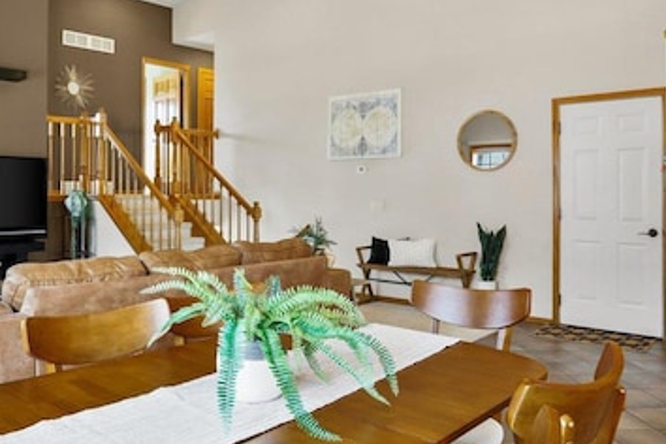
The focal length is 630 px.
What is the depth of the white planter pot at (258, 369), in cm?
142.4
